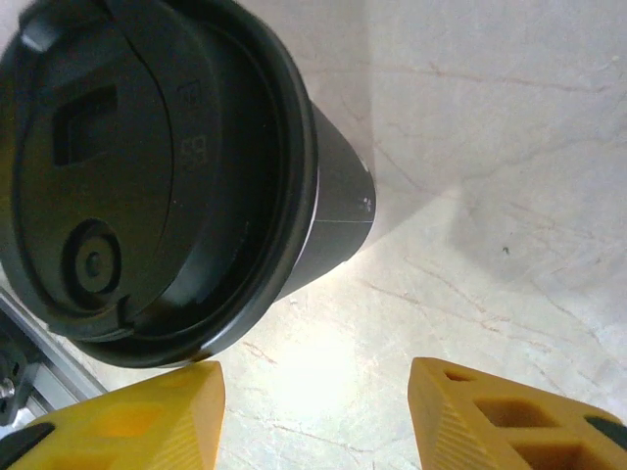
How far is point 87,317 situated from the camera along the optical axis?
78 mm

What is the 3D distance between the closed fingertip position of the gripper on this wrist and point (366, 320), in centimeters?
9.3

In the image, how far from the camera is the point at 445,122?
16.6 cm

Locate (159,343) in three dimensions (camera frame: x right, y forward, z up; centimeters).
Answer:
(-3.1, 8.0, -2.2)

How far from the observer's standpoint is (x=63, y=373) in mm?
278

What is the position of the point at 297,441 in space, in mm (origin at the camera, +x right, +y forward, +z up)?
(-6, 198, -106)

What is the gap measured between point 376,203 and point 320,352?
0.258 feet

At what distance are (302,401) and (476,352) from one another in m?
0.090

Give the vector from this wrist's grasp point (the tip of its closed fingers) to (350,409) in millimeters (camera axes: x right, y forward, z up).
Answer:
(19, 93, -49)

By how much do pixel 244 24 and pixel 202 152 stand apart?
0.030 meters

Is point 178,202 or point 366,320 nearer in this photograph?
point 178,202

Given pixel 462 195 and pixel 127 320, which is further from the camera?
pixel 462 195

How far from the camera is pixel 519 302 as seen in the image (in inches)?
6.10

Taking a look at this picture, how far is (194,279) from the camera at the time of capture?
0.071 m

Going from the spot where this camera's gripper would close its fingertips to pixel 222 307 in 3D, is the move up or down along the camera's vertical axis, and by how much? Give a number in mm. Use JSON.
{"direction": "up", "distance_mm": 21}

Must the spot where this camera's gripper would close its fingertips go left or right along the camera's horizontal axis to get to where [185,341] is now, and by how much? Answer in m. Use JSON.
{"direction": "left", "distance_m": 0.026}

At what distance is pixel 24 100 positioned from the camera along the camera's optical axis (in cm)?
9.1

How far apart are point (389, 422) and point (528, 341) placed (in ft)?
0.236

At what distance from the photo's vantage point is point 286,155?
2.95 inches

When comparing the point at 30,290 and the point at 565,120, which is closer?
the point at 30,290

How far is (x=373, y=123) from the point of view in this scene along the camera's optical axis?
179 mm

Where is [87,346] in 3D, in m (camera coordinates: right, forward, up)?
(-0.048, 0.083, -0.024)

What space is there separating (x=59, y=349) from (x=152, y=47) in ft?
0.924

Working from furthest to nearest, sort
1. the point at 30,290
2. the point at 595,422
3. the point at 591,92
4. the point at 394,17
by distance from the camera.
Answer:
the point at 394,17
the point at 591,92
the point at 30,290
the point at 595,422

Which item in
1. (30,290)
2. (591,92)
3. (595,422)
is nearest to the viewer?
(595,422)

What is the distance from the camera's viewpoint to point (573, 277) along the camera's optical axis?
0.147 metres

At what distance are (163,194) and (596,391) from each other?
168 mm
